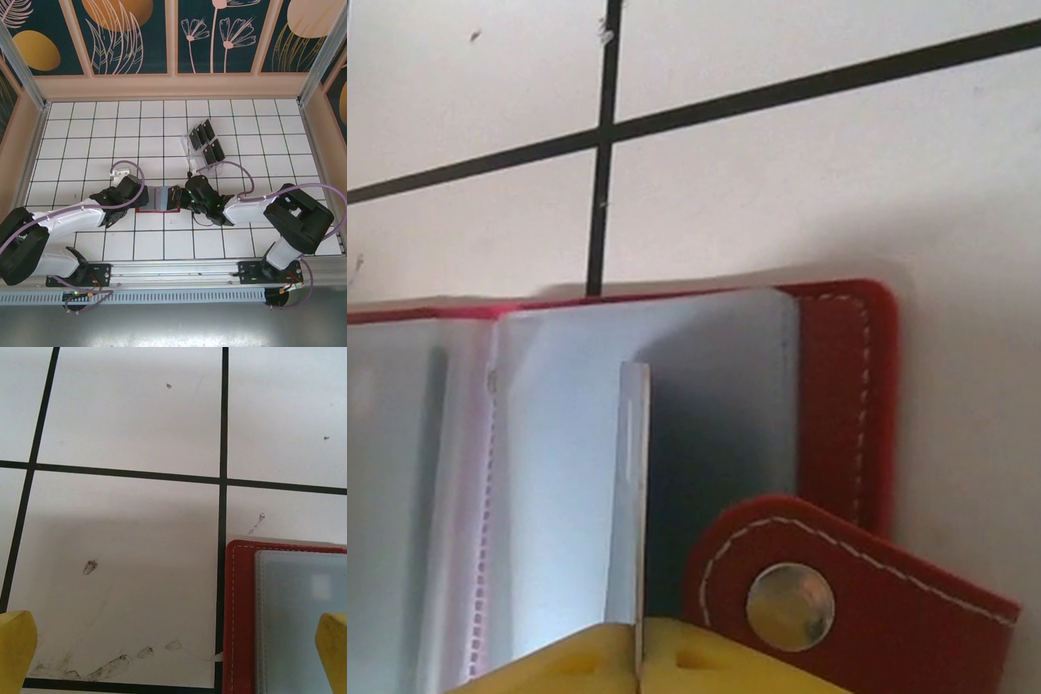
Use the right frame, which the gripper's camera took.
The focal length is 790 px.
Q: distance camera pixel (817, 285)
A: 120 mm
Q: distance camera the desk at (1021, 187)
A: 109 mm
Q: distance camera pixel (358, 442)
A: 166 mm
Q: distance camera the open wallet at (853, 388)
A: 113 mm
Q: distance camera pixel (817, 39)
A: 129 mm
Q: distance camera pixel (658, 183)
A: 143 mm
